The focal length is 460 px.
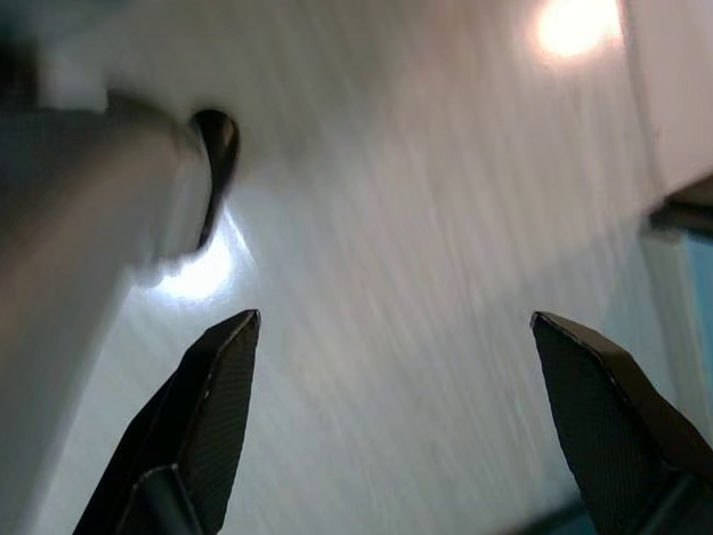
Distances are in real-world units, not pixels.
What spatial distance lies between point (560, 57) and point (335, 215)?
1.146ft

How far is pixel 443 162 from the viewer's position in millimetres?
605

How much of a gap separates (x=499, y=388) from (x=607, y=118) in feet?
1.430

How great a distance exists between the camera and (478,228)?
64.8cm

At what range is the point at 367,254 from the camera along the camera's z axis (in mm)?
633

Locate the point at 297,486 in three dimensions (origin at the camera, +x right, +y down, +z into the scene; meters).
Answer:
(-0.094, 0.349, 0.736)

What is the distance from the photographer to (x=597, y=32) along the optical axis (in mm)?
584

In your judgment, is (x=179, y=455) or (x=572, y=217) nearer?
(x=179, y=455)

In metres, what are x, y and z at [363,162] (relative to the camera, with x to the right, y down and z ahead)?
(0.009, -0.133, 0.587)

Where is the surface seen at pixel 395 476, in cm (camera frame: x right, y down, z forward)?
(6.5, 34.9, 77.3)

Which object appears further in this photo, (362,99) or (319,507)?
(319,507)

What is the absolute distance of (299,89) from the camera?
0.540 m

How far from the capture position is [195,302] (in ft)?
1.971

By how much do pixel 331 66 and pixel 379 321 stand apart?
345 mm

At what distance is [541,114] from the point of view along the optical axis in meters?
0.608

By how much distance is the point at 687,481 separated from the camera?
0.065 meters

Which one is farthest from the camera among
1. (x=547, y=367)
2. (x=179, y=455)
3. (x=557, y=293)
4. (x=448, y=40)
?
(x=557, y=293)

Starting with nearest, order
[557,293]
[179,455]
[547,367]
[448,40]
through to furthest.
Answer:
1. [179,455]
2. [547,367]
3. [448,40]
4. [557,293]

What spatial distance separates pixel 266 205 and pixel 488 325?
0.379 m

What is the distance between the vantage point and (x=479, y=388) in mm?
745

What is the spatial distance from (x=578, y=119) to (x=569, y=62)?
7.6cm

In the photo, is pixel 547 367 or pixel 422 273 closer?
pixel 547 367

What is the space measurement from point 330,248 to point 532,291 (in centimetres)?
31.9
